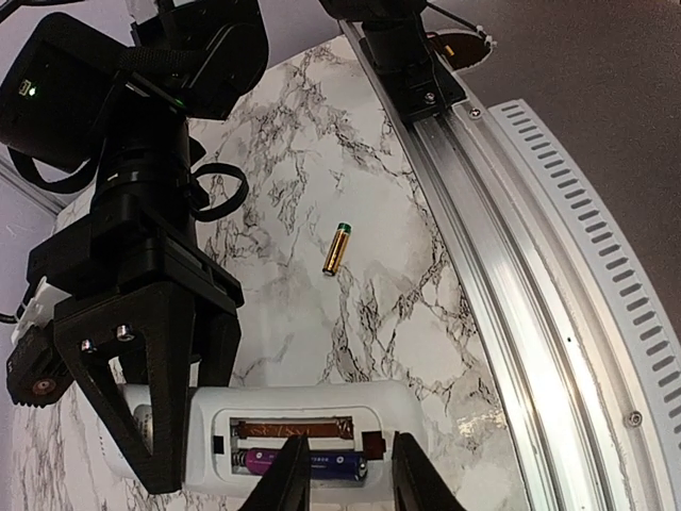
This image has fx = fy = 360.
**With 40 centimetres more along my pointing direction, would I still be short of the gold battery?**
no

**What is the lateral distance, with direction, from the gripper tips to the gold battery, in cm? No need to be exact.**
left 1 centimetre

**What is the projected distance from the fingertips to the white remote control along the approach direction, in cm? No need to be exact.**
2 centimetres

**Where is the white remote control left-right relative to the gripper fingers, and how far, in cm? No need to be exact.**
left 5 centimetres

